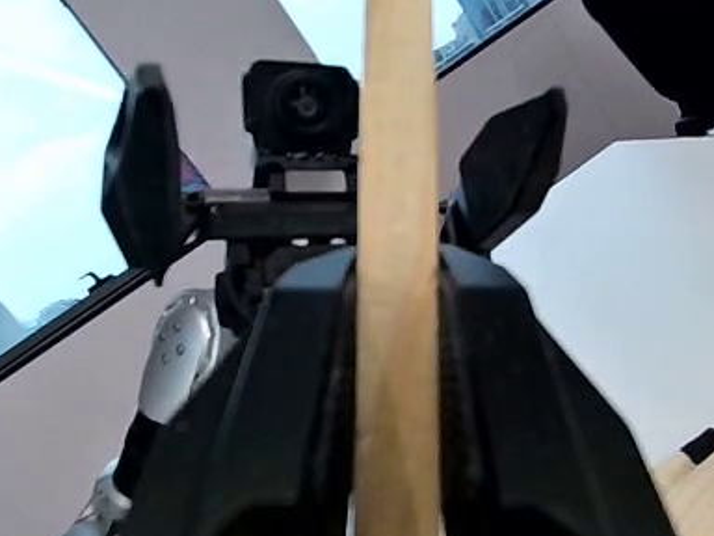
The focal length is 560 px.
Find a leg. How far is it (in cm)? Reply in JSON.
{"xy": [398, 54], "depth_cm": 9.4}
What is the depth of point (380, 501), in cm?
7.6
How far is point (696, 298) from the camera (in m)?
0.441
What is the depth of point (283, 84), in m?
0.219
